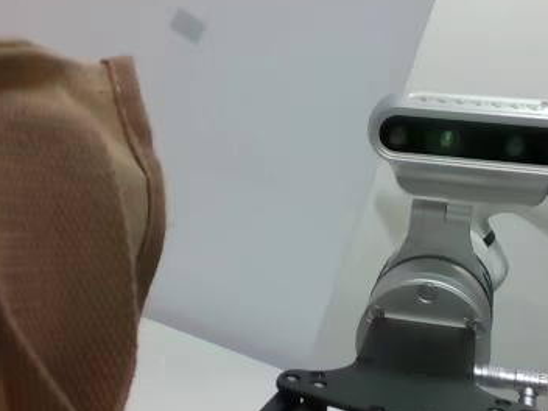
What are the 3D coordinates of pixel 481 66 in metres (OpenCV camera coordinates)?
(0.247, -0.166, 1.136)

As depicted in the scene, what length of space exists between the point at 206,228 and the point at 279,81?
118 mm

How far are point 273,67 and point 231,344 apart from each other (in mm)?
202

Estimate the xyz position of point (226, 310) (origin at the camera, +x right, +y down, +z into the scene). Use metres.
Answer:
(-0.035, 0.077, 0.687)

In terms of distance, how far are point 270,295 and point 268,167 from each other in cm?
9.3

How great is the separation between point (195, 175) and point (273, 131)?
0.065 metres

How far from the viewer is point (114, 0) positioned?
697 mm

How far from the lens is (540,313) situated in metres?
1.201

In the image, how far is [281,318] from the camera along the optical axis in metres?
0.684

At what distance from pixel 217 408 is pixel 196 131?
25.3cm

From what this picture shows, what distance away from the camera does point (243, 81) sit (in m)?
0.683

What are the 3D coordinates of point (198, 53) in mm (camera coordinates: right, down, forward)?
(-54, -110, 688)

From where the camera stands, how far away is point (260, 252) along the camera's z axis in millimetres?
684

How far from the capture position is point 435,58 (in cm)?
114.8

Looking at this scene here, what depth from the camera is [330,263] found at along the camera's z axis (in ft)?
2.227

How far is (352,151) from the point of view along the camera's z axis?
67.3cm

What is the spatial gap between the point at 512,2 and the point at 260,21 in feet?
1.795

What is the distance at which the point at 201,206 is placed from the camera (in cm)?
68.9
